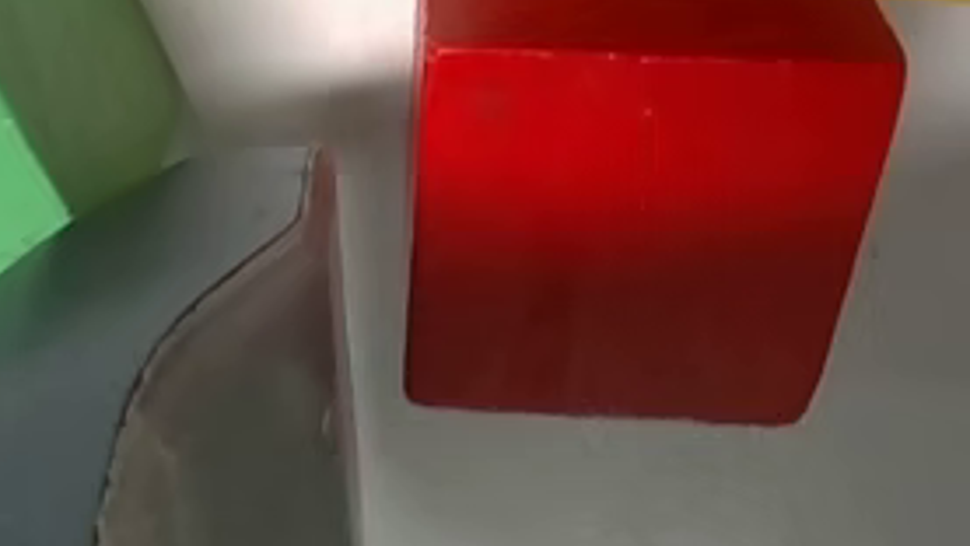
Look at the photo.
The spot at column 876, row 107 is 4 centimeters above the table.
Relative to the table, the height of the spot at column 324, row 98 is 0 centimeters.
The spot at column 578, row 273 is 4 centimeters above the table.
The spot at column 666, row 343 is 4 centimeters above the table.
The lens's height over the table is 14 centimeters.
